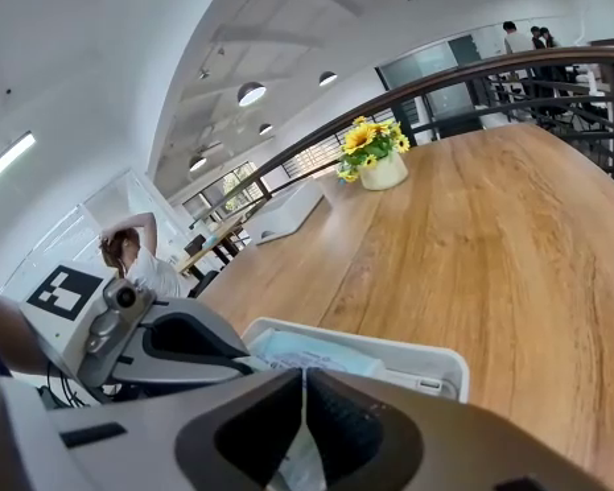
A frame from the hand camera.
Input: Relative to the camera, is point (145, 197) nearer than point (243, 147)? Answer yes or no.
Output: Yes
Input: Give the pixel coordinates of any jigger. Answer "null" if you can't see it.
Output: null
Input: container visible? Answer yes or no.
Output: Yes
